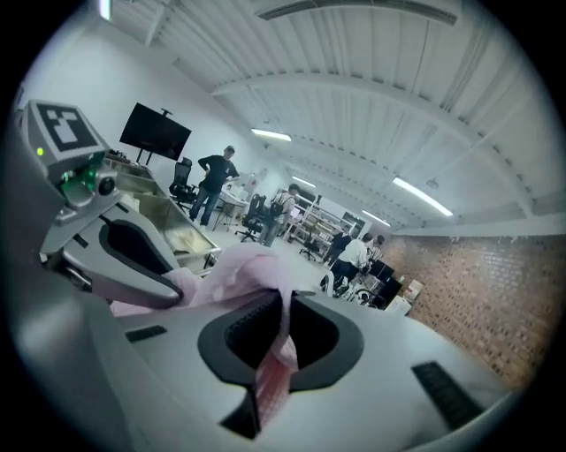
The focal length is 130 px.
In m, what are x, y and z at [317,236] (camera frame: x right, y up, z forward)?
(1.257, -0.478, 4.742)

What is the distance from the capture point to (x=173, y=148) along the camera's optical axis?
6.651 ft

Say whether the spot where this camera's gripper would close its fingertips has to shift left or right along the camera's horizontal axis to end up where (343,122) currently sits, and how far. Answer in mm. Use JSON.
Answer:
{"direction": "right", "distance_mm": 983}

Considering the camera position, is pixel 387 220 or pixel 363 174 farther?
pixel 387 220

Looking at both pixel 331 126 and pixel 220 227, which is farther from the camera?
pixel 220 227

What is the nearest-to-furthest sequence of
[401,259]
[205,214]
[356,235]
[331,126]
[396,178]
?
1. [396,178]
2. [331,126]
3. [205,214]
4. [401,259]
5. [356,235]

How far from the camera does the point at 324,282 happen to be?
9.360 feet

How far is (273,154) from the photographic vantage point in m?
4.826

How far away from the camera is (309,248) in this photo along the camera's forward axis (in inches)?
177.36

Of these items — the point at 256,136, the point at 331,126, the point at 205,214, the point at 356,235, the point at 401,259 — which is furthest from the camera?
the point at 356,235

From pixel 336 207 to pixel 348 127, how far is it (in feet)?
10.265

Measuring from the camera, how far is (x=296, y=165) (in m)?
4.417

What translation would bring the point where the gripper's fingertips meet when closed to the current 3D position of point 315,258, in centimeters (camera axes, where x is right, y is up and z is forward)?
(111.6, -118.1, 437.4)

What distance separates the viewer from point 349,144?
221.1 cm

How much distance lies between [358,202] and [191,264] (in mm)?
5258

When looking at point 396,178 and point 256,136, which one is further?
point 256,136

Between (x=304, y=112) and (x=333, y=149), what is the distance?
106.7 cm

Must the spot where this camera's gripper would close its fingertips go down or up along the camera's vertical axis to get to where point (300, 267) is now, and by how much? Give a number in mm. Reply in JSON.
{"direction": "down", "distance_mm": 1098}

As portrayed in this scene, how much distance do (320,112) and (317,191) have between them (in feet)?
10.868

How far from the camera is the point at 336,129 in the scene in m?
2.009

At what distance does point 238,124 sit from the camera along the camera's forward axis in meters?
3.168

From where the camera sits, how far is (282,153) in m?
4.518

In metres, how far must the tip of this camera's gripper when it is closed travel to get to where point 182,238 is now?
0.427

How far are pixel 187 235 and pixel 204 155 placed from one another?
11.888ft

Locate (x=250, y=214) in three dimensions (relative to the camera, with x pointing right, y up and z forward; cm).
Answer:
(-81.8, 20.4, 322.2)

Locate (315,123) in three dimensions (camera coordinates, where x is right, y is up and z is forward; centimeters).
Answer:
(60.9, 193.3, 215.5)

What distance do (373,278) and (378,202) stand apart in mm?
2363
